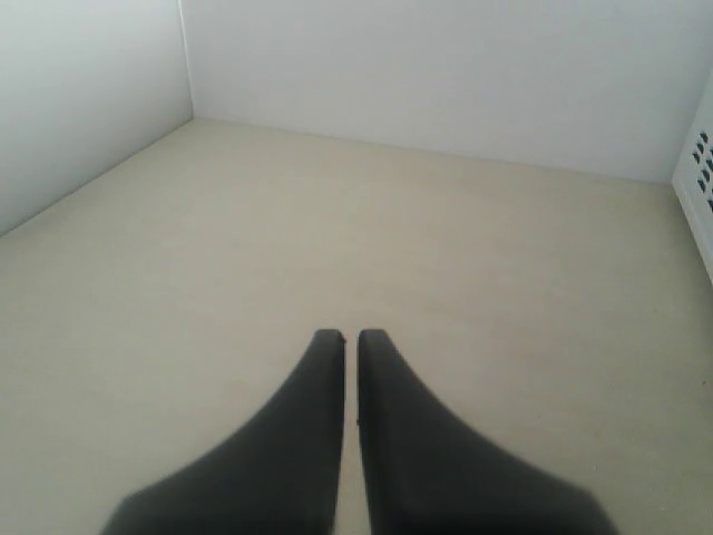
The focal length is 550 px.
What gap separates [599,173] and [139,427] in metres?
0.528

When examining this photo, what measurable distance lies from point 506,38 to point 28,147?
1.544ft

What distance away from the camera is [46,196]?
0.531m

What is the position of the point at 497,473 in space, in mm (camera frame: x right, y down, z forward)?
(15, 25, 60)

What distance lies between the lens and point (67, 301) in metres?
0.411

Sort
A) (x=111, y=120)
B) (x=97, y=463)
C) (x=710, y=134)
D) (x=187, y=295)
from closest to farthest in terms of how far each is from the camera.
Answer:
(x=97, y=463), (x=187, y=295), (x=710, y=134), (x=111, y=120)

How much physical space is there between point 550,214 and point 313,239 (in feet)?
0.788

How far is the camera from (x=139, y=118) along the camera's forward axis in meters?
0.632

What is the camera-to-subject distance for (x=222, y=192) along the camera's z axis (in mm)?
563

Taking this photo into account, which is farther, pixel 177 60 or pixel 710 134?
pixel 177 60

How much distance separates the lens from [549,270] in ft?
1.530

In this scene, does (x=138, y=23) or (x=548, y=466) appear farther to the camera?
(x=138, y=23)

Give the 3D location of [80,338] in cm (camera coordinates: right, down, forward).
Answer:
(-18.7, 6.5, 37.8)

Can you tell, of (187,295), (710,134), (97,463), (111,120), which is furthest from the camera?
(111,120)

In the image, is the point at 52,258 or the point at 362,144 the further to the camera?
the point at 362,144

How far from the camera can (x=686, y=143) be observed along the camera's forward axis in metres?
0.544

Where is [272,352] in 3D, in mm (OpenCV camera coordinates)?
(-56, 74, 372)

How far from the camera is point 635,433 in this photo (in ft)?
1.075

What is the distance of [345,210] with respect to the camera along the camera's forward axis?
21.28 inches

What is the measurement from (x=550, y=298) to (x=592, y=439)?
134 mm

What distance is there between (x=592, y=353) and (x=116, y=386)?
315 millimetres

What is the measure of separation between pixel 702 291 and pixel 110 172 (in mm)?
575

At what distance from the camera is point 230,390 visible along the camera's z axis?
0.343 m
